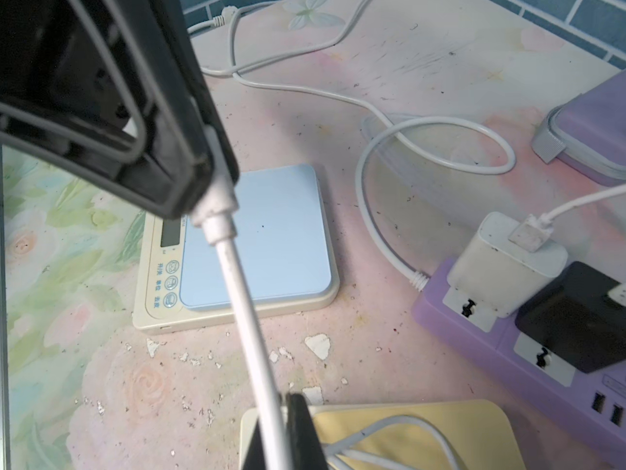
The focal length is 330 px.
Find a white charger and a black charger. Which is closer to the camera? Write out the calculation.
White charger: at (497, 274), depth ≈ 21.1 cm
Black charger: at (594, 331), depth ≈ 18.8 cm
Depths: 18.8 < 21.1
Closer: black charger
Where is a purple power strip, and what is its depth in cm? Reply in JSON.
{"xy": [620, 410], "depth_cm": 19.9}
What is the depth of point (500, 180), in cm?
32.7
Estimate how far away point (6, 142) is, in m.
0.077
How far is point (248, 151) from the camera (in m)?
0.388
